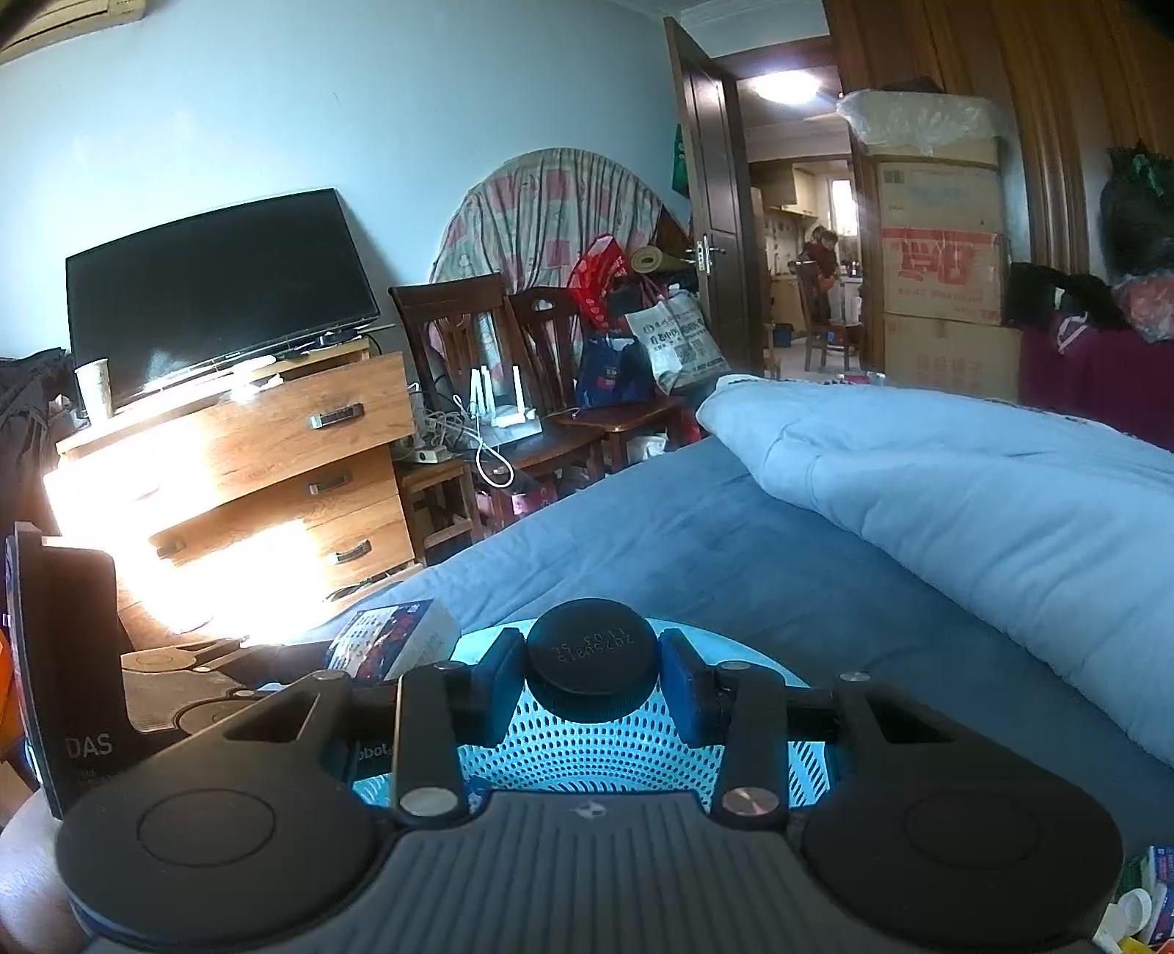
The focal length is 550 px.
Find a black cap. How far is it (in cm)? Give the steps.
Pixel: (593, 670)
Edges: (524, 661), (660, 661)
Size in the image = 660 - 524 = 136 px
True size ~ 3.0 cm
Distance from the camera = focal length * true size / size in the image = 550 * 3.0 / 136 = 12.1 cm
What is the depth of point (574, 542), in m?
0.827
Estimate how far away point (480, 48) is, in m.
1.483
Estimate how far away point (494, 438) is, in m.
1.568
